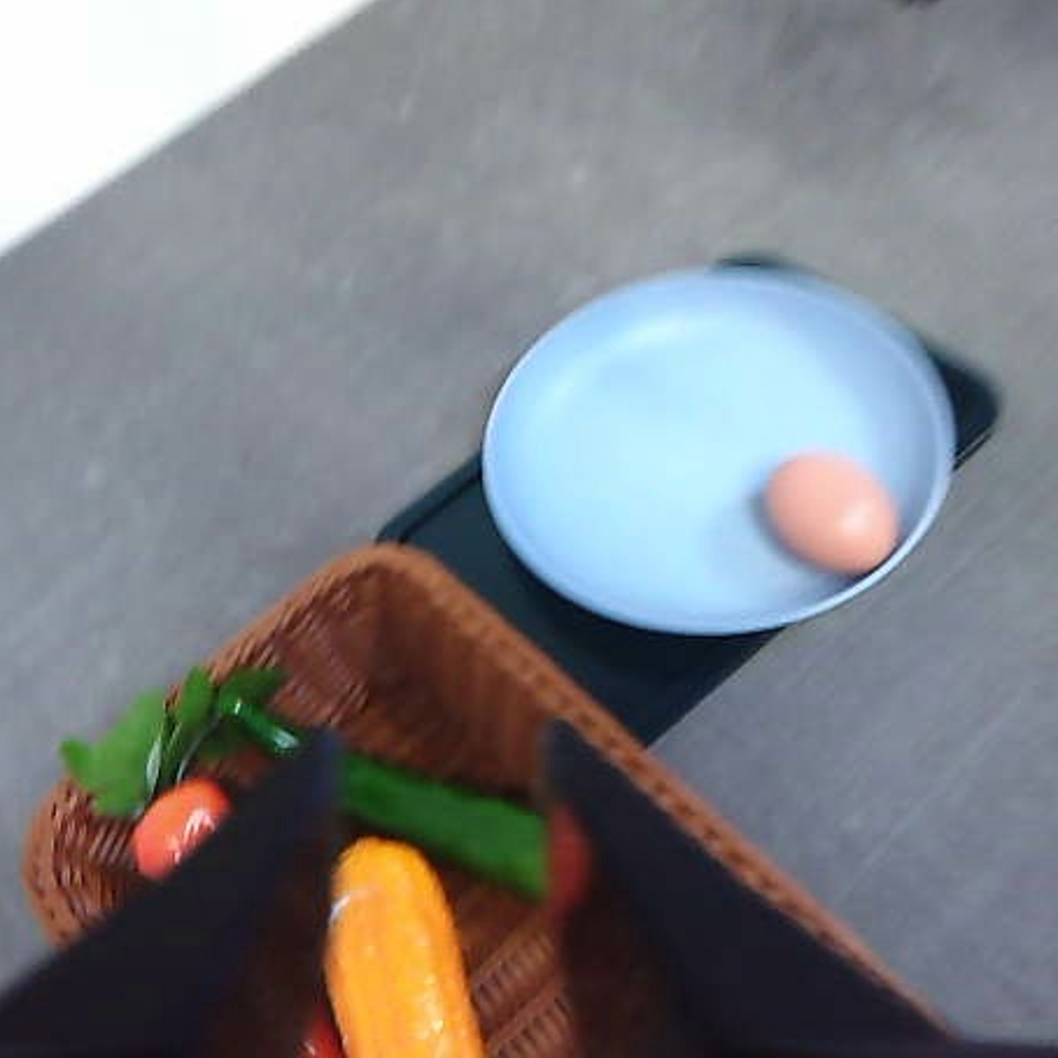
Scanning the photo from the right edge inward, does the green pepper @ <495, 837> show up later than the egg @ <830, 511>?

yes

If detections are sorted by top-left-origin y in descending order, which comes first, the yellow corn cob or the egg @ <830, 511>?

the yellow corn cob

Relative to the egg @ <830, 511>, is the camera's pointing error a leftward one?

yes

